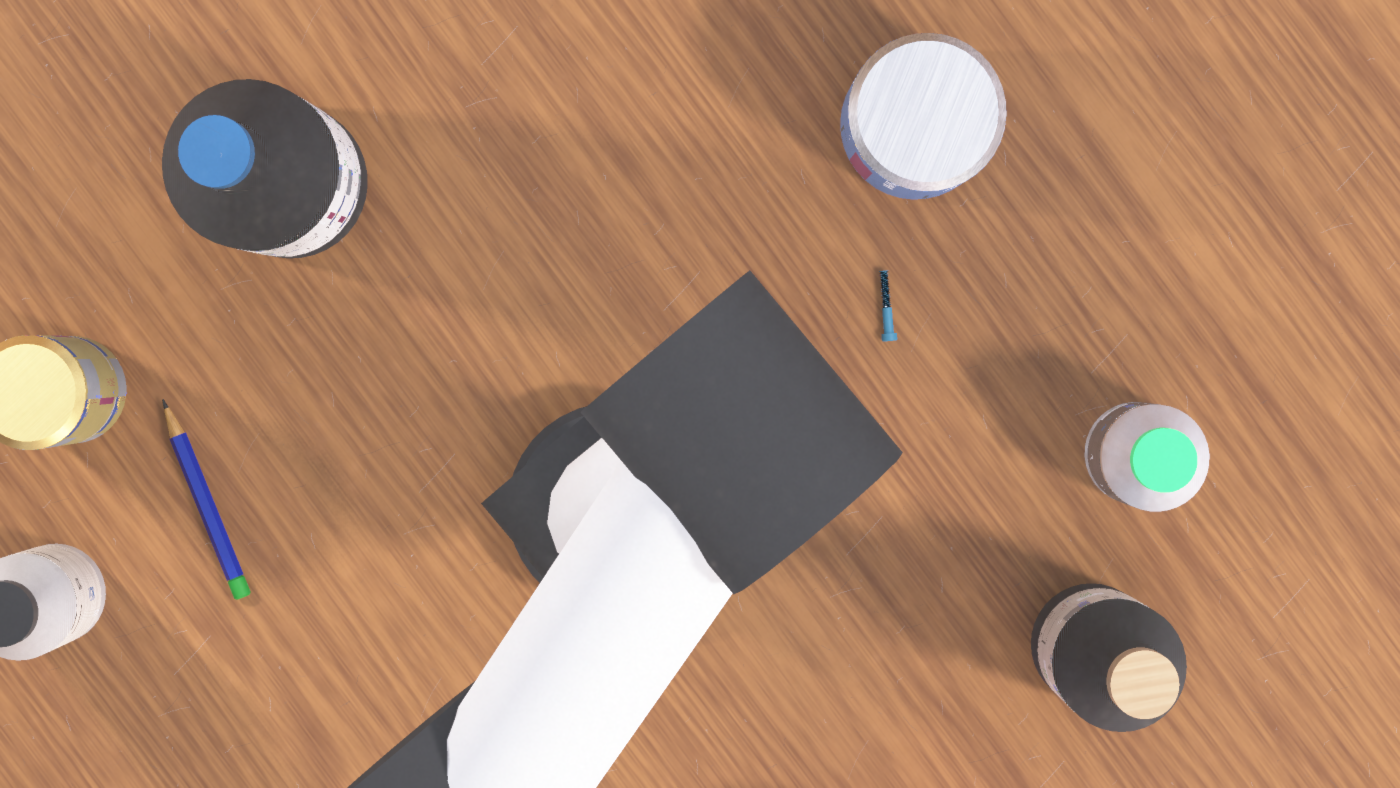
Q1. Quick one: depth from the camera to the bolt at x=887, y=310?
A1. Around 1.90m.

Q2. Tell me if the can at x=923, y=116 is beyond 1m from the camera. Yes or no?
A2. Yes.

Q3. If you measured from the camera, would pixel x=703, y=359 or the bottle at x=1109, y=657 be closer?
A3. Pixel x=703, y=359.

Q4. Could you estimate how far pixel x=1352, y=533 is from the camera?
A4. Around 1.91m.

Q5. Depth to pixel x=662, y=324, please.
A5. Around 1.91m.

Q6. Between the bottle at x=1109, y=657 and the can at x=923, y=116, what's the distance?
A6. Around 0.27m.

